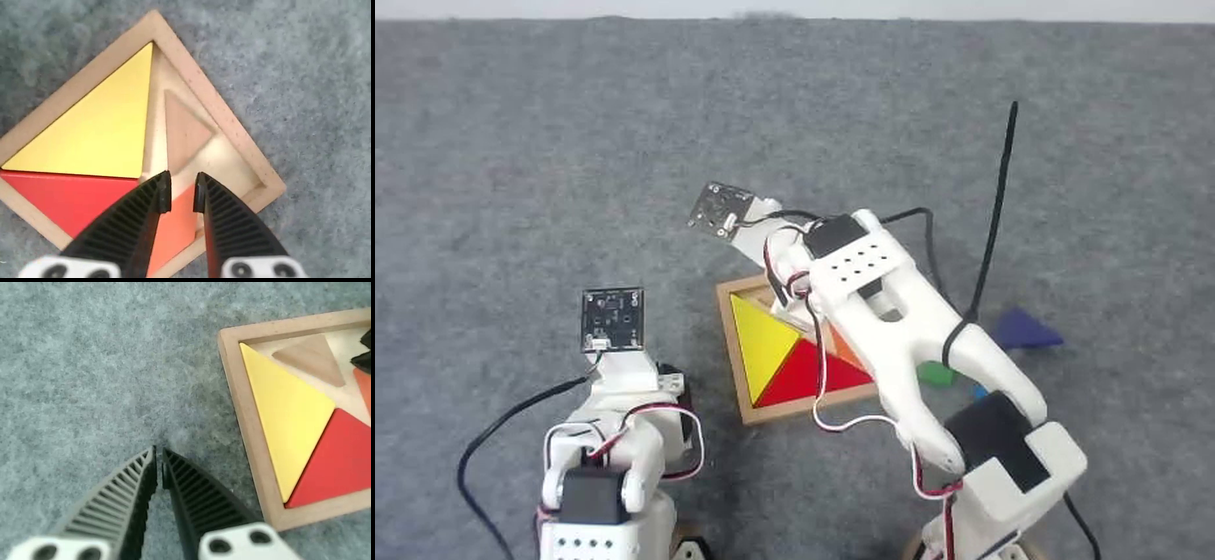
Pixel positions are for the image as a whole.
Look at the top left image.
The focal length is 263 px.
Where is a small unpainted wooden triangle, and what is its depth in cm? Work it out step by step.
Location: (185, 130)
Edge pixels: (166, 133), (211, 132)
Size in the image = √((211 - 166)² + (133 - 132)²) = 45 px
Actual size ≈ 2.6 cm
Distance from the camera = focal length · actual size / size in the image = 263 · 2.6 / 45 = 15.2 cm
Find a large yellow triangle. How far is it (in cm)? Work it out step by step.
Location: (98, 133)
Edge pixels: (75, 103), (137, 177)
Size in the image = √((137 - 75)² + (177 - 103)²) = 97 px
Actual size ≈ 5.0 cm
Distance from the camera = focal length · actual size / size in the image = 263 · 5.0 / 97 = 13.6 cm
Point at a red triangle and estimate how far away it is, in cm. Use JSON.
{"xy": [63, 197], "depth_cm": 14.0}
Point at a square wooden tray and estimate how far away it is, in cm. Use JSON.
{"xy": [234, 129], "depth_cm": 14.5}
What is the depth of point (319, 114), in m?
0.16
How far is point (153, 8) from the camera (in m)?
0.13
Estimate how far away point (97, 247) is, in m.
0.08
